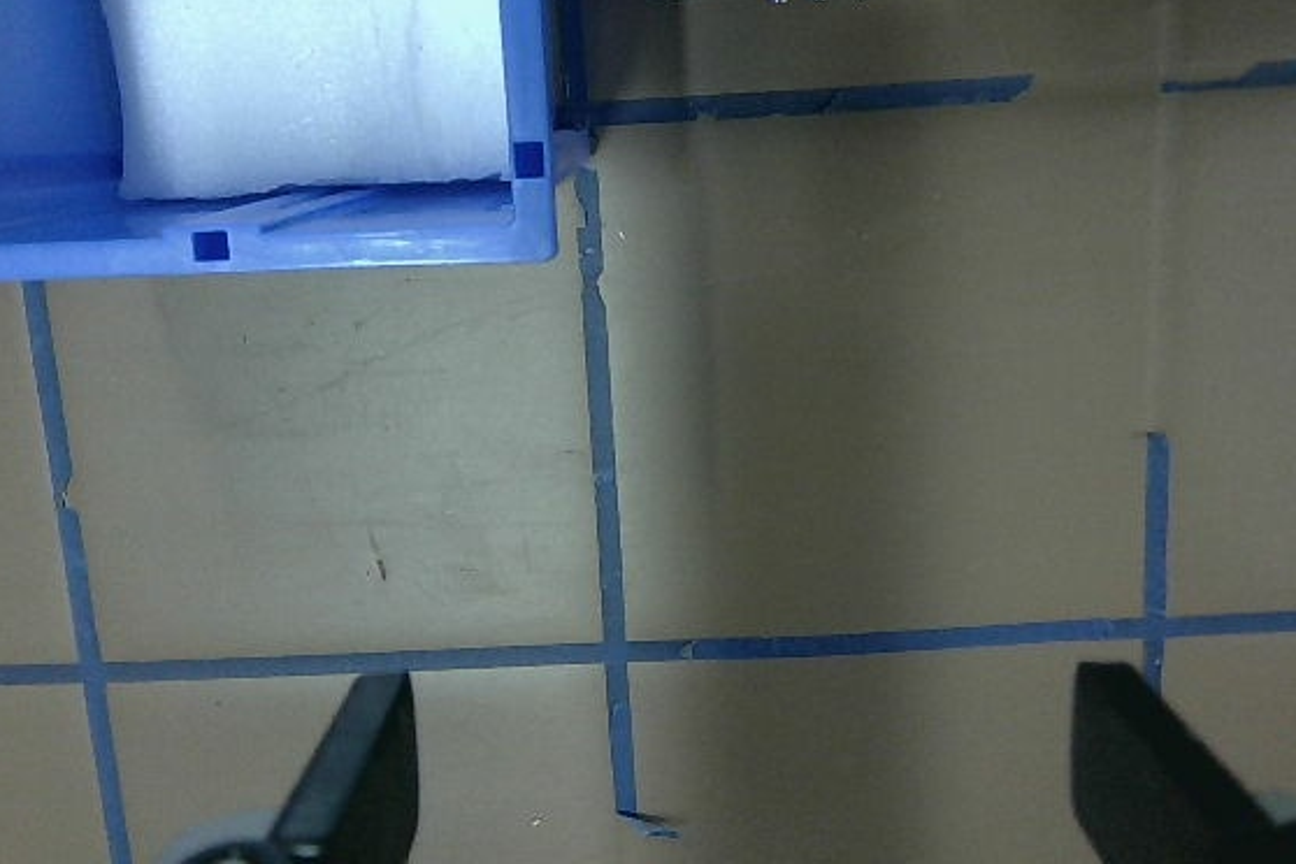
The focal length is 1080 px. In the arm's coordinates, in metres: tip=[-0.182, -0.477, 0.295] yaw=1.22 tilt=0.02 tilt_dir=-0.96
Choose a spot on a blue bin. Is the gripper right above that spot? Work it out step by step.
Blue bin: pixel (8, 68)
Going straight down, the gripper lands at: (694, 352)
Offset right in the image ≈ -0.231 m
Offset up in the image ≈ 0.117 m
Image right, in the arm's axes = (cos(yaw), sin(yaw)) = (cos(1.22), sin(1.22)) = (0.344, 0.939)
Image up, in the arm's axes = (-sin(yaw), cos(yaw)) = (-0.939, 0.344)
Move = offset right · image right + offset up · image up = -0.231 · (0.344, 0.939) + 0.117 · (-0.939, 0.344) = (-0.189, -0.177) m
New position = tip + move = (-0.182, -0.477) + (-0.189, -0.177) = (-0.371, -0.654) m
Length of the move = √((-0.189)² + (-0.177)²) = 0.259 m
Lined up (within 0.02 m)? 0.259 ≥ 0.02, so no
